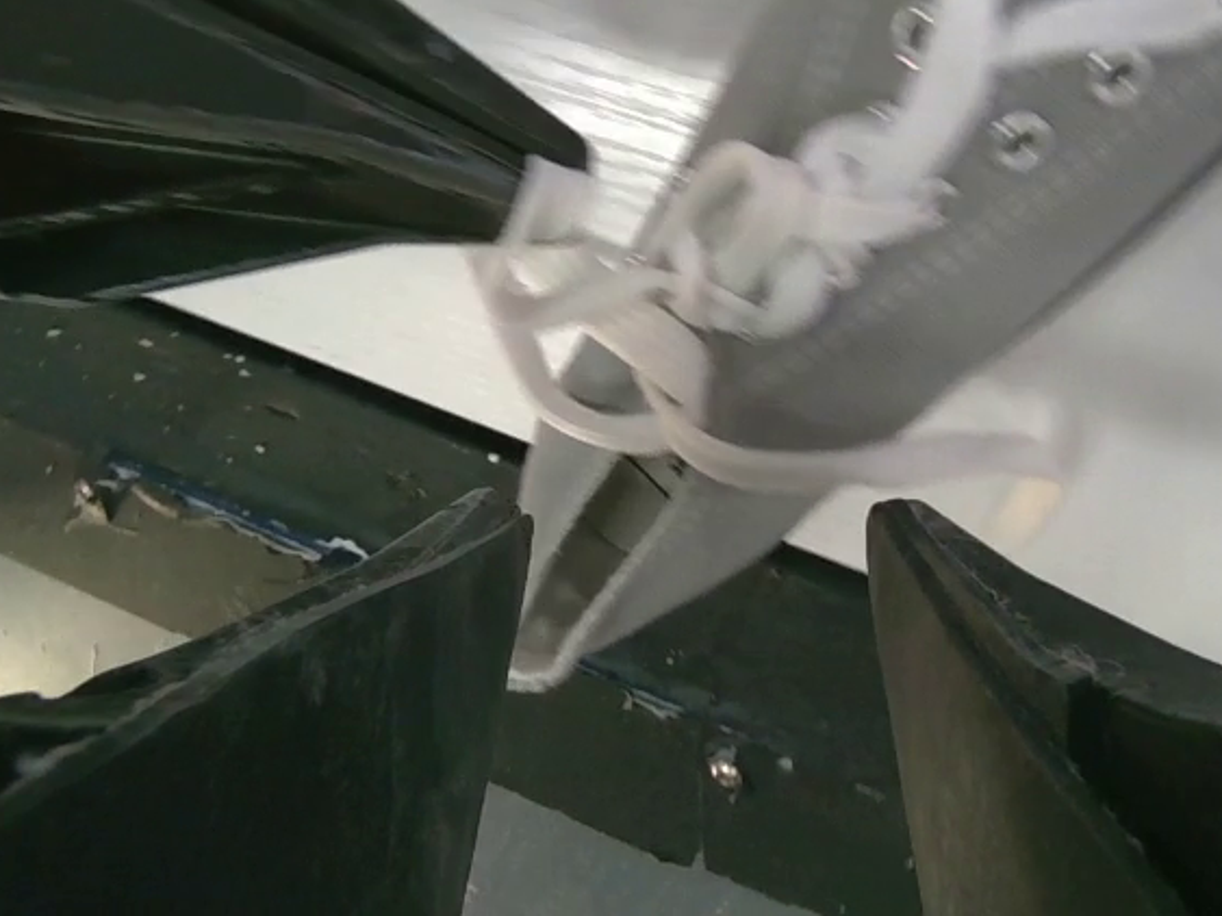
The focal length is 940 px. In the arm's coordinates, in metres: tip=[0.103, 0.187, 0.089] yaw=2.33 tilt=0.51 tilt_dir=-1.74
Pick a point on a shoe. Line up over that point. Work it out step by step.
Shoe: pixel (930, 172)
Spot straight below the gripper: (723, 457)
Offset right in the picture ≈ 0.028 m
Offset up in the picture ≈ 0.050 m
Picture right, in the arm's axes = (cos(yaw), sin(yaw)) = (cos(2.33), sin(2.33)) = (-0.688, 0.725)
Picture up, in the arm's axes = (-sin(yaw), cos(yaw)) = (-0.725, -0.688)
Move = offset right × picture right + offset up × picture up = 0.028 × (-0.688, 0.725) + 0.050 × (-0.725, -0.688) = (-0.056, -0.014) m
Goal = tip + move = (0.103, 0.187) + (-0.056, -0.014) = (0.047, 0.173) m
Distance to move = √((-0.056)² + (-0.014)²) = 0.058 m
Lined up before moving (within 0.02 m)? 0.058 ≥ 0.02, so no
